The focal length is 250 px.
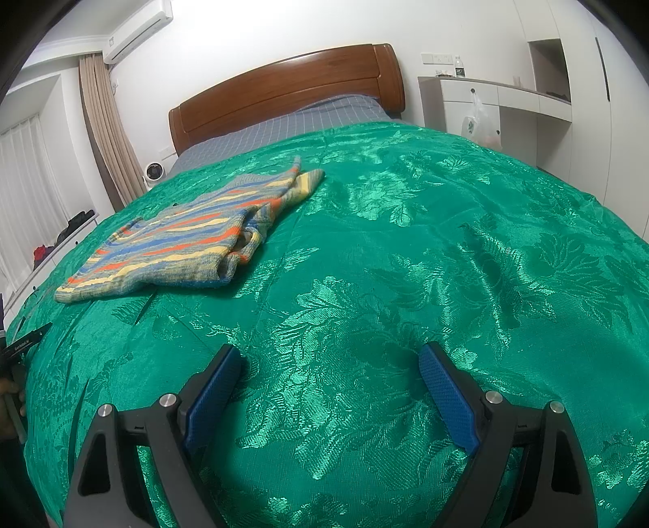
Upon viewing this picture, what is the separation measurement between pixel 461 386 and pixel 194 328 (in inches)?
5.26

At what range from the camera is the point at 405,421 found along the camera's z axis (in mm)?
73

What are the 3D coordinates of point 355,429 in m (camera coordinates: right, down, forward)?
(0.009, 0.051, 0.074)

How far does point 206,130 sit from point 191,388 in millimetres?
2039

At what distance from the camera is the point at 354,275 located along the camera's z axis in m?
0.137

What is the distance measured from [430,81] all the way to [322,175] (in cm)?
156.6

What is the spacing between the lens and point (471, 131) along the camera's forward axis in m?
1.074

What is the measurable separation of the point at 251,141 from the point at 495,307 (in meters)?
1.441

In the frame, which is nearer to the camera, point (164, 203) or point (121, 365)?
point (121, 365)

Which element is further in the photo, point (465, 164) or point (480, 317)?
point (465, 164)

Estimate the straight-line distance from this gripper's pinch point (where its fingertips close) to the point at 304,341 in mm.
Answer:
26

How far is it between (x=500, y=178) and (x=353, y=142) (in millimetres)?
356

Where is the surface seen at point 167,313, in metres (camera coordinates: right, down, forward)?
(-0.107, 0.024, 0.141)

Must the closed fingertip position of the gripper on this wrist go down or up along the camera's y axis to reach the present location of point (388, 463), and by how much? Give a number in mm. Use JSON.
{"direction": "down", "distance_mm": 22}

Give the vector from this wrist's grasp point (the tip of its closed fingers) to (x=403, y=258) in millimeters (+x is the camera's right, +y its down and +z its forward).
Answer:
(43, -48, 12)

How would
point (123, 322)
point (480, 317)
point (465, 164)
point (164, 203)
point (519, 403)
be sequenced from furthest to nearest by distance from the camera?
1. point (164, 203)
2. point (465, 164)
3. point (123, 322)
4. point (480, 317)
5. point (519, 403)

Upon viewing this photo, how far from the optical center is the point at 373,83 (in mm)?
1278

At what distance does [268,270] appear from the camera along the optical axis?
0.157m

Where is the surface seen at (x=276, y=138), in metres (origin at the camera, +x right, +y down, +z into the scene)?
(-0.267, -0.726, 1.139)

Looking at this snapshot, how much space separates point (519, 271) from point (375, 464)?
11.6 centimetres

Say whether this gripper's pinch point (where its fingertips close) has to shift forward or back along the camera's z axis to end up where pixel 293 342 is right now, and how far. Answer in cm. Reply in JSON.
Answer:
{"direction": "back", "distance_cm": 2.0}

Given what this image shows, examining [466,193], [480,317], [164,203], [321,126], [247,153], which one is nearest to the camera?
[480,317]

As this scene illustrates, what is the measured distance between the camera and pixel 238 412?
0.085 meters

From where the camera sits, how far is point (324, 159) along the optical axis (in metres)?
0.388

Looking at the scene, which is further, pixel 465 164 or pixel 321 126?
pixel 321 126

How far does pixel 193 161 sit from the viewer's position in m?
1.274

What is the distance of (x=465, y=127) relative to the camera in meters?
1.088
